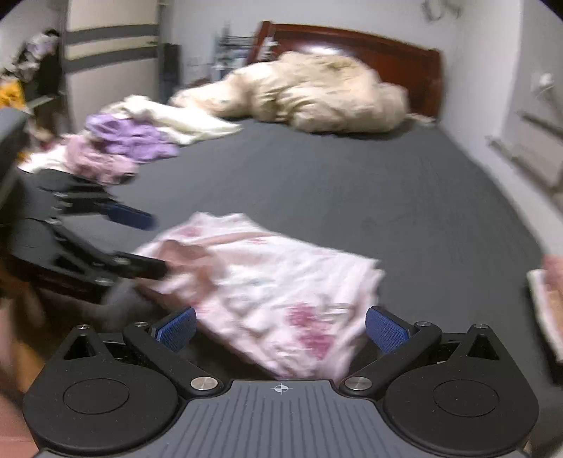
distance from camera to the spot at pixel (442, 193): 559 mm
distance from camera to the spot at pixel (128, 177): 483 mm
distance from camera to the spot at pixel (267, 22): 1575 mm
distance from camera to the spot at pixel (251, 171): 537 mm
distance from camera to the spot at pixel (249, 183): 496 mm
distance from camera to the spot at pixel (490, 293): 309 mm
